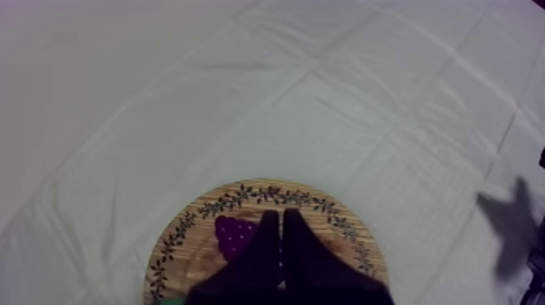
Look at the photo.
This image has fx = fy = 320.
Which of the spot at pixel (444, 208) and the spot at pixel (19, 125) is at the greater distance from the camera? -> The more distant is the spot at pixel (19, 125).
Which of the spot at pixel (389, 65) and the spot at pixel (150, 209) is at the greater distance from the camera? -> The more distant is the spot at pixel (389, 65).
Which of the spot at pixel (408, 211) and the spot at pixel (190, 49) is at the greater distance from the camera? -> The more distant is the spot at pixel (190, 49).
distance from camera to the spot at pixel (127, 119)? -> It's roughly 50.1 cm from the lens.
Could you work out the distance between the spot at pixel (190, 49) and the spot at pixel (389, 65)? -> Roughly 37.1 cm.
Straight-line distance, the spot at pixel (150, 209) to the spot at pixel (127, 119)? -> About 17.2 cm apart.
